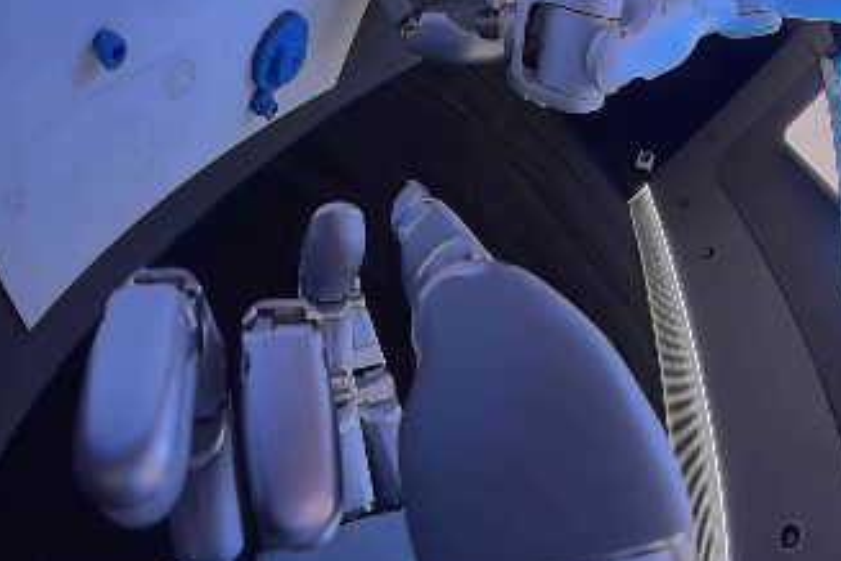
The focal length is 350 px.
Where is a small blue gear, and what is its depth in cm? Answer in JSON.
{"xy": [281, 50], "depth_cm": 23.0}
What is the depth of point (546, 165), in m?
1.807
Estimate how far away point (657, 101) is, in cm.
225.6
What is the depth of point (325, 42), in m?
0.307
